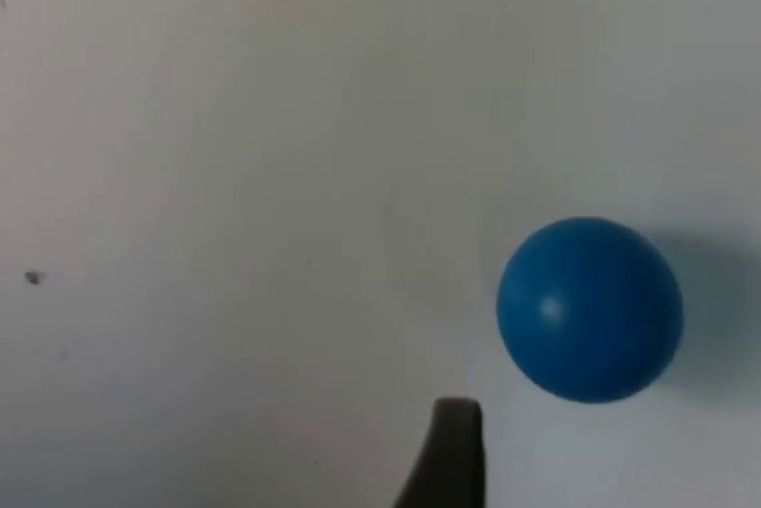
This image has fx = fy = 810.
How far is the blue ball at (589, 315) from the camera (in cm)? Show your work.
Actual span ≈ 4.2 cm
Edges: (589, 218), (589, 402)
Span in pixels = 402 - 218 = 184 px
Depth = focal length · actual span / span in pixels = 810 · 4.2 / 184 = 18.5 cm
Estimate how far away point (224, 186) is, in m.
0.217
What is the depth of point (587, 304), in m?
0.174
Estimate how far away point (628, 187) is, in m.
0.216
